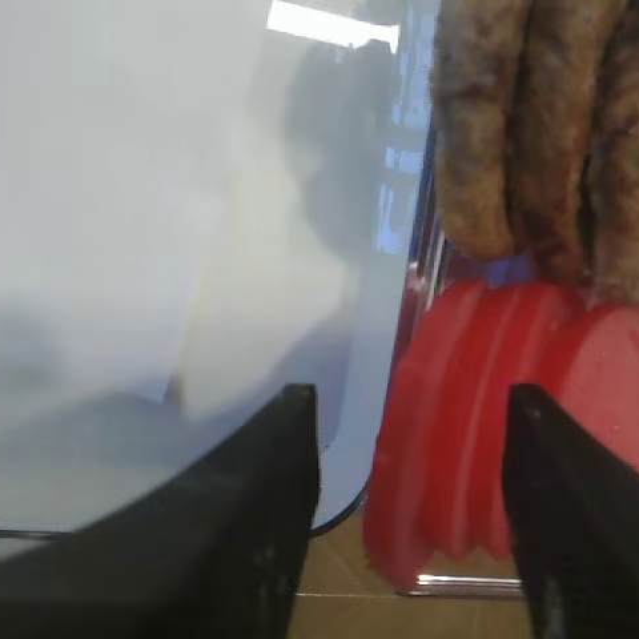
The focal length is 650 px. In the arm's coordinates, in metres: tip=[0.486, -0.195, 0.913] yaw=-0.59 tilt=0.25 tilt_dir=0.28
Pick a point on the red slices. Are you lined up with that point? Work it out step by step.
Red slices: pixel (485, 366)
Spot straight below the gripper: (400, 400)
Gap right in the picture ≈ 0.023 m
Gap up in the picture ≈ 0.002 m
Picture right, in the arm's axes = (cos(yaw), sin(yaw)) = (cos(-0.59), sin(-0.59)) = (0.831, -0.556)
Picture up, in the arm's axes = (-sin(yaw), cos(yaw)) = (0.556, 0.831)
Move = gap right × picture right + gap up × picture up = 0.023 × (0.831, -0.556) + 0.002 × (0.556, 0.831) = (0.020, -0.011) m
New position = tip + move = (0.486, -0.195) + (0.020, -0.011) = (0.506, -0.206) m
Distance to move = √(0.020² + (-0.011)²) = 0.023 m
Lined up (within 0.02 m)? 0.023 ≥ 0.02, so no
